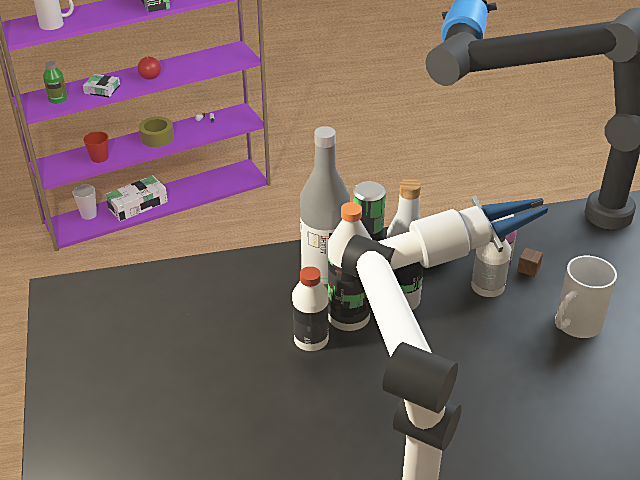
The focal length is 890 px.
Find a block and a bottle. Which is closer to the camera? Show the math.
Block: at (530, 262), depth ≈ 147.1 cm
Bottle: at (321, 204), depth ≈ 132.0 cm
Depths: 132.0 < 147.1
Answer: bottle
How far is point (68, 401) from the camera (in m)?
1.286
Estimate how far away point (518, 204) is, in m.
1.257
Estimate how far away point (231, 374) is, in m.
1.324
